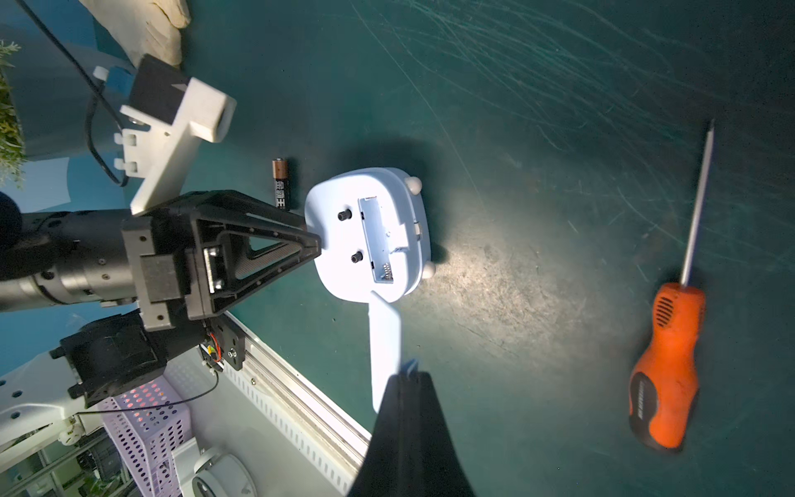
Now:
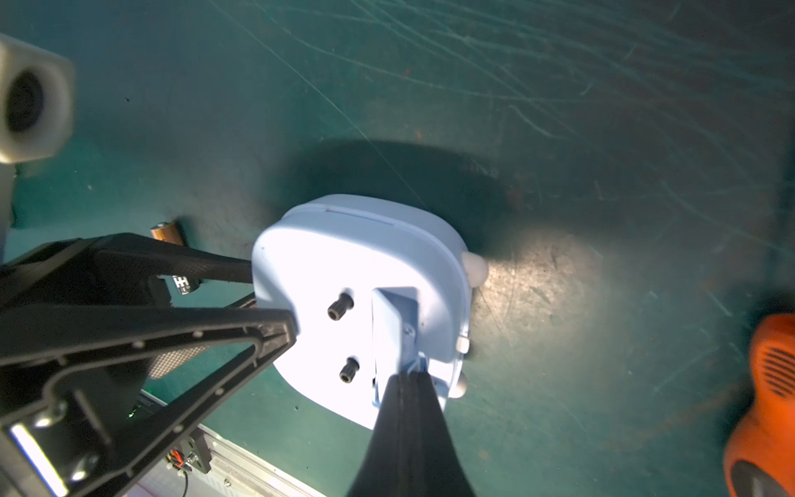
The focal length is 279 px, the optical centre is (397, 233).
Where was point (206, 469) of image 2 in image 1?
[239, 367]
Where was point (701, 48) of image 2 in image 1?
[647, 115]
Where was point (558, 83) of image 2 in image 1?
[567, 118]
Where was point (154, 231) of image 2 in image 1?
[274, 162]
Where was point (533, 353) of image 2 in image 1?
[521, 293]
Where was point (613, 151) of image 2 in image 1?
[592, 164]
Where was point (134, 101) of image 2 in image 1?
[287, 72]
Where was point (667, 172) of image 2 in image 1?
[621, 182]
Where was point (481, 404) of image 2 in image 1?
[477, 330]
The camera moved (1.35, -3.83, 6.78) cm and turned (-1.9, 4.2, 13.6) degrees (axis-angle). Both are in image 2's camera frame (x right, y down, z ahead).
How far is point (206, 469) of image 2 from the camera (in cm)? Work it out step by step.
Same point in image 1: (239, 367)
Lens distortion: small, but non-square pixels can throw off triangulation
Estimated depth ~ 33.3 cm
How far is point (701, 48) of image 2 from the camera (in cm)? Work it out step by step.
Same point in image 1: (647, 115)
Lens distortion: small, but non-square pixels can throw off triangulation
Estimated depth ~ 7.6 cm
